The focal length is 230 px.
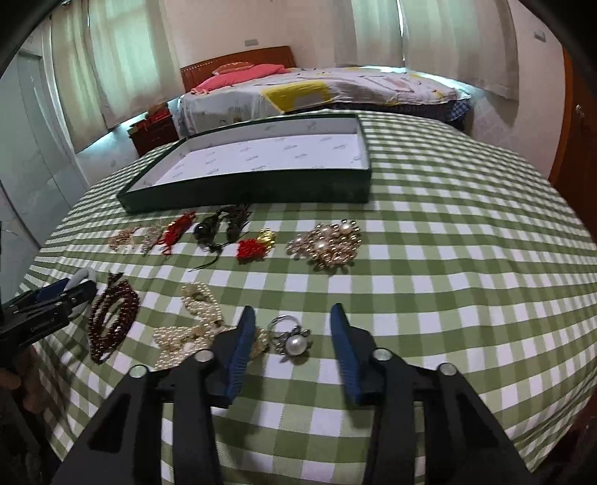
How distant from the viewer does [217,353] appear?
0.258ft

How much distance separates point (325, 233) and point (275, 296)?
5.8 centimetres

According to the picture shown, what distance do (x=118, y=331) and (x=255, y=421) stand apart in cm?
12.3

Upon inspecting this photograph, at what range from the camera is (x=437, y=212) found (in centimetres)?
17.5

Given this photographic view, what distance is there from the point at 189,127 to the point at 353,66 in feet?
5.016

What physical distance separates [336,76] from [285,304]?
3.379 ft

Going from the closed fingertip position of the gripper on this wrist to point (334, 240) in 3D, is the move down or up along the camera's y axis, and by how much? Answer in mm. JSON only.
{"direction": "up", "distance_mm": 48}

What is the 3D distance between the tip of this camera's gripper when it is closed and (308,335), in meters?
0.014

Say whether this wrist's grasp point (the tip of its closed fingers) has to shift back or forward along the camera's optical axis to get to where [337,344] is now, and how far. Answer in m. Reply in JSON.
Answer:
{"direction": "back", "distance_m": 0.030}

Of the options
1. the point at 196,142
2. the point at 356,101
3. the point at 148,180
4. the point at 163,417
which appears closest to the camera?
the point at 163,417

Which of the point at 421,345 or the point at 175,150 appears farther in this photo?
the point at 175,150

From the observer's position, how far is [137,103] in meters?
1.493

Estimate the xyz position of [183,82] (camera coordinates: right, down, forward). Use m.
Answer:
(-1.107, -1.780, 1.642)

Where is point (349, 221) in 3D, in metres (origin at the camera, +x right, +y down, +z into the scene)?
(0.047, -0.028, 0.182)

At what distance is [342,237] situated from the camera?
165 millimetres

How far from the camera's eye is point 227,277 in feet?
0.527

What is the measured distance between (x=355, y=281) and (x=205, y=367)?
0.342 feet

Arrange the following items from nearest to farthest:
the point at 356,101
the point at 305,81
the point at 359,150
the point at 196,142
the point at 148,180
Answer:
the point at 359,150, the point at 148,180, the point at 196,142, the point at 305,81, the point at 356,101

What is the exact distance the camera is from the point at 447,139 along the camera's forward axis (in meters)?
0.303

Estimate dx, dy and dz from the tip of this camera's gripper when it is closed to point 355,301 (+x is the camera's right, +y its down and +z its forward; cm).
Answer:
(3.7, -0.9, 0.3)

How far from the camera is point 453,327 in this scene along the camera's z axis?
106 millimetres

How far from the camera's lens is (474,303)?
4.39 inches

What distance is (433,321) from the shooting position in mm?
112

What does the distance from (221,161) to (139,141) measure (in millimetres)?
2017

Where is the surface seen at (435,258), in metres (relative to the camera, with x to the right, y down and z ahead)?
(0.105, 0.002, 0.143)

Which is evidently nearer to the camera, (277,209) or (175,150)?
(277,209)

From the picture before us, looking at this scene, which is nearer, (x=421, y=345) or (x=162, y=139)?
(x=421, y=345)
